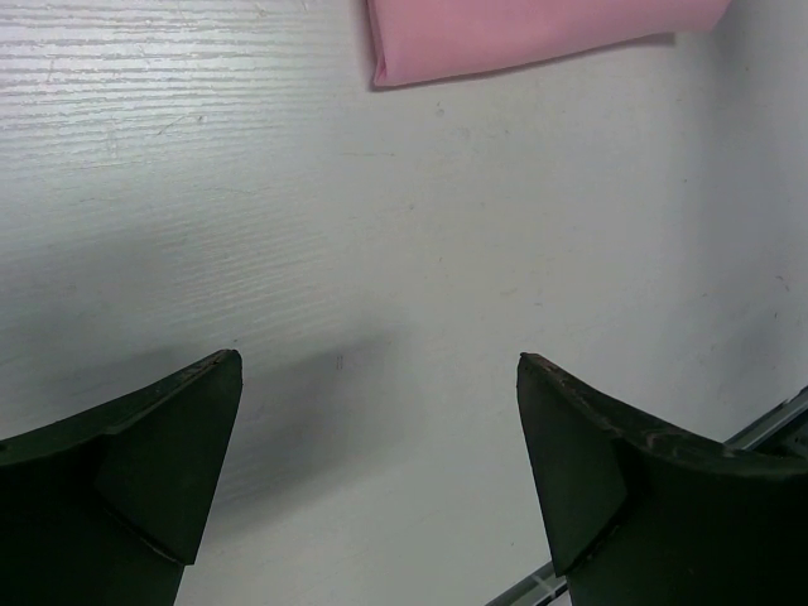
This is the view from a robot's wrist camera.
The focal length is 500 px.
the pink cloth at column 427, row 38 camera distance (cm) ... 20
the pink cloth L/R of the gripper ... right
